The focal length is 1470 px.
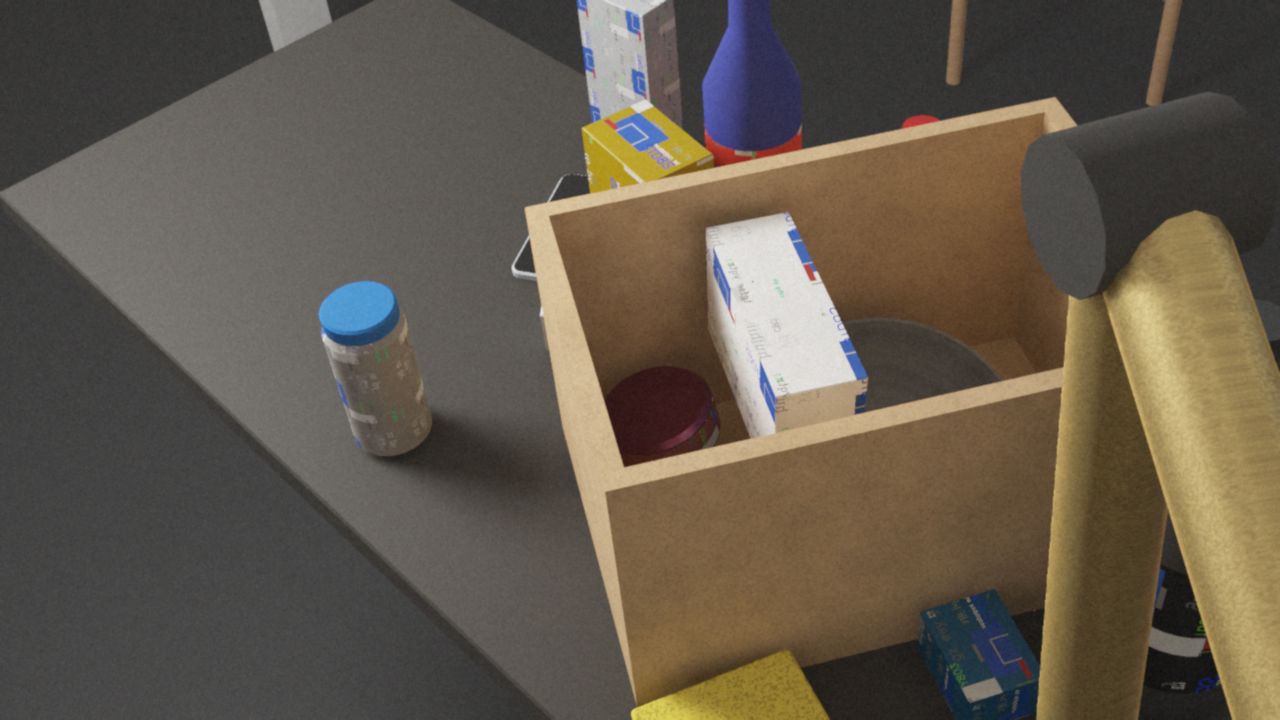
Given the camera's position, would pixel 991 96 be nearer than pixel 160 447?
No

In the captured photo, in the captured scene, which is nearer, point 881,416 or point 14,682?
point 881,416

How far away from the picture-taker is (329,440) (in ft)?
3.794

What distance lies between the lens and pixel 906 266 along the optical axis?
1.092 metres

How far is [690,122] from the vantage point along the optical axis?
2.885 meters

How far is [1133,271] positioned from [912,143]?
531 millimetres

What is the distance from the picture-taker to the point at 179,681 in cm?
205.0

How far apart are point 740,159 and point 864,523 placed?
0.364m

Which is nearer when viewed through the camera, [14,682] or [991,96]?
[14,682]

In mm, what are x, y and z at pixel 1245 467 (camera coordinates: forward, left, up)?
(459, -189, -34)

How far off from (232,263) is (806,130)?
170.1 cm

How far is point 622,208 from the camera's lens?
99.3 cm

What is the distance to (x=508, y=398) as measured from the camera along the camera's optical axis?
1.173 meters

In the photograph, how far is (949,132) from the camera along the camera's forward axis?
39.88 inches

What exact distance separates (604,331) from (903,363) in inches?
8.75

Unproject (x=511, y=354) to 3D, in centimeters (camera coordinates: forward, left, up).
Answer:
(120.9, 10.6, 0.5)

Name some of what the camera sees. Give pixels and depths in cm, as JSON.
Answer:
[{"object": "jar", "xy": [375, 368], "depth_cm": 106.6}, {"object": "can", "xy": [662, 414], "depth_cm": 104.0}]

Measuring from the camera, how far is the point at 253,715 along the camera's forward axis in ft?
6.564
